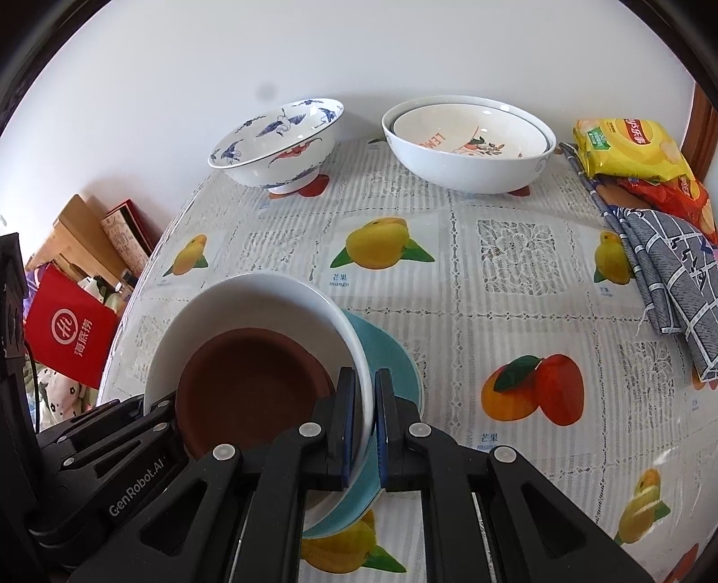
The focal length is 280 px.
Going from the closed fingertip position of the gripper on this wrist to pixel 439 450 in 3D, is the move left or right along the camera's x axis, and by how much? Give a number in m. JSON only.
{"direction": "right", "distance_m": 0.020}

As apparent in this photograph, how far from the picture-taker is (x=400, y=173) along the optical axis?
12.00 inches

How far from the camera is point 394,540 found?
0.423 ft

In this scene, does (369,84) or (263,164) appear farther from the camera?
(369,84)

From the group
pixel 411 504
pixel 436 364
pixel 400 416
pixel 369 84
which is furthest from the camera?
pixel 369 84

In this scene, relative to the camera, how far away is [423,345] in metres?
0.195

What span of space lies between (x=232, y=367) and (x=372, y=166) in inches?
11.92

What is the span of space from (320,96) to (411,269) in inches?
12.46

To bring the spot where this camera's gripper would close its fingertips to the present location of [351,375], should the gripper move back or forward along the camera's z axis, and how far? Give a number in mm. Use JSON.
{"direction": "back", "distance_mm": 26}

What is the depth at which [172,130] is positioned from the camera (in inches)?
13.82

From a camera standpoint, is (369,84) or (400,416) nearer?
(400,416)

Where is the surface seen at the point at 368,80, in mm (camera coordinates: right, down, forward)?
(4, -322, 298)

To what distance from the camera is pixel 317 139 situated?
250mm

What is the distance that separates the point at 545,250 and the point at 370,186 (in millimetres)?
203

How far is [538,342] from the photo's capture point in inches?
6.99

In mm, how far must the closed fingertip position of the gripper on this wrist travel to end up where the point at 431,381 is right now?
69

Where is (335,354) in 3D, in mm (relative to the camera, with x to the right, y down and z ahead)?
(-14, 22, 124)

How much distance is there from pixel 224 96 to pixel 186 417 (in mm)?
474

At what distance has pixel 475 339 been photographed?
7.45 inches

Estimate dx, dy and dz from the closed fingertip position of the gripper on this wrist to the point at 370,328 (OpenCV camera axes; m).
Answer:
(0.002, -0.023, 0.034)

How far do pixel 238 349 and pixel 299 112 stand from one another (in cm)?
36.9

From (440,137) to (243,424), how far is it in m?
0.376

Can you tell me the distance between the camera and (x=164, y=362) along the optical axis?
11.7 cm

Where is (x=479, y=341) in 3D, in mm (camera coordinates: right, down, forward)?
(83, 26, 188)

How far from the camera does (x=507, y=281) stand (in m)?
0.208

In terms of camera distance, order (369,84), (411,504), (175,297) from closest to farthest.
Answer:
(411,504) < (175,297) < (369,84)

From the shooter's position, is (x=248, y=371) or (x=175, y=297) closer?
(x=248, y=371)
